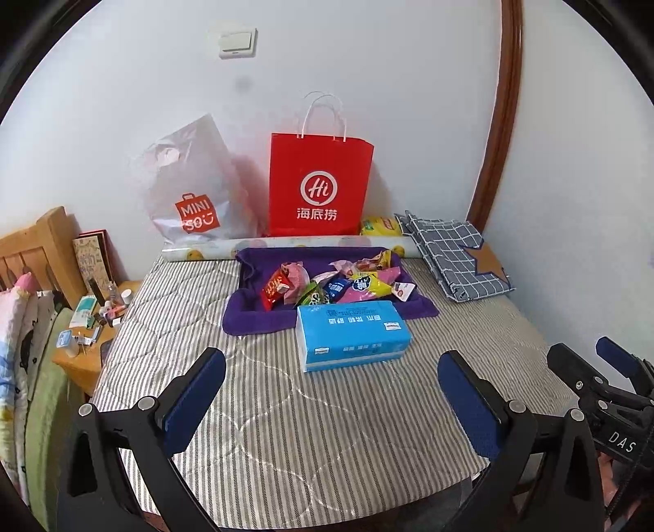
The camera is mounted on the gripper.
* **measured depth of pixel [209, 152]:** 41.1 cm.
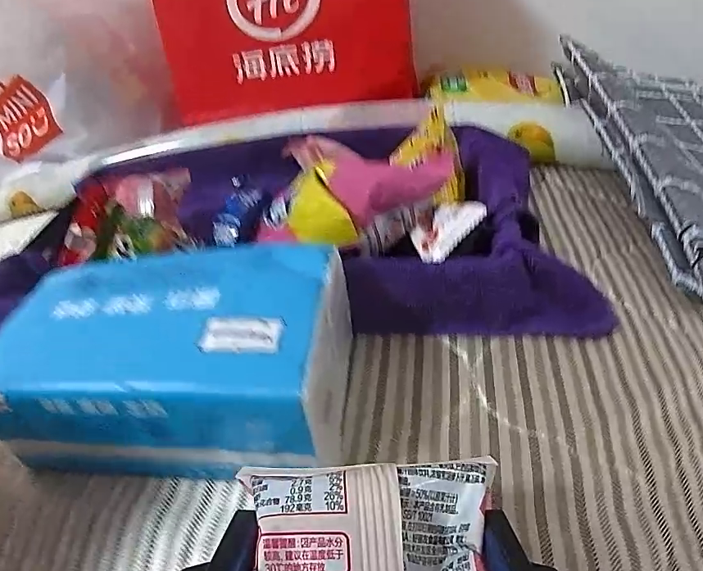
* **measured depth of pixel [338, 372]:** 19.7 cm.
